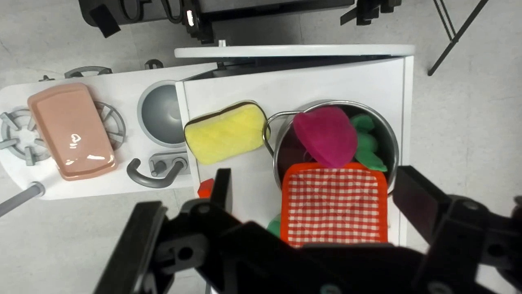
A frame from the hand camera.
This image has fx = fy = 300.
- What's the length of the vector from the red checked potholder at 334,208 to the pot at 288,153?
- 7.1 centimetres.
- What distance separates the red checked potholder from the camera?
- 29.5 centimetres.
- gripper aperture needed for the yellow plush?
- 4.8 centimetres.
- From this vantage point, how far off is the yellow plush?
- 29.2 centimetres.
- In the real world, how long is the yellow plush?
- 8.3 centimetres.
